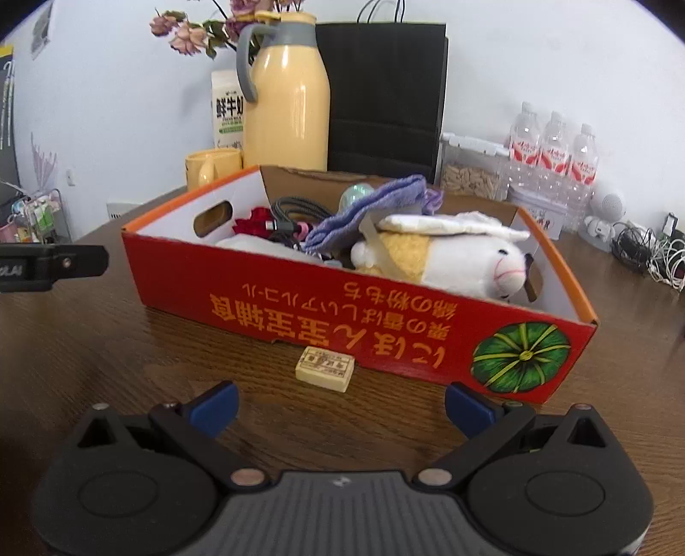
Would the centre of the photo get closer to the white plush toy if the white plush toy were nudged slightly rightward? no
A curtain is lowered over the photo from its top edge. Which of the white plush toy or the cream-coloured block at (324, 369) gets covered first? the white plush toy
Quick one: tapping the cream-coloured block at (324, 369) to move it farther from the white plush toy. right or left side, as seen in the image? right
